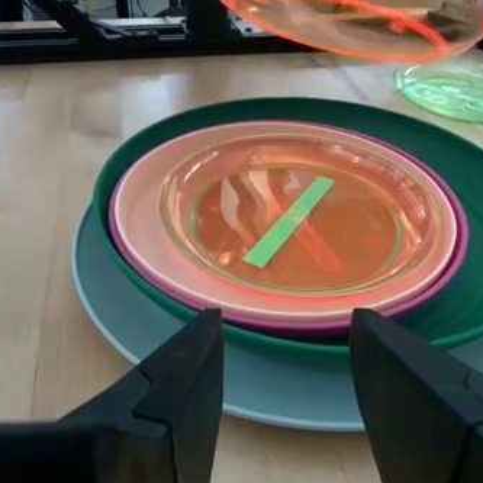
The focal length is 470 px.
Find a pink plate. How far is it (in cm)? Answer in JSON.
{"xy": [308, 216], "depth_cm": 27.5}
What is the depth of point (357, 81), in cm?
52.0
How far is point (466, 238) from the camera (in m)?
0.238
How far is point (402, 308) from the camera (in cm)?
20.4
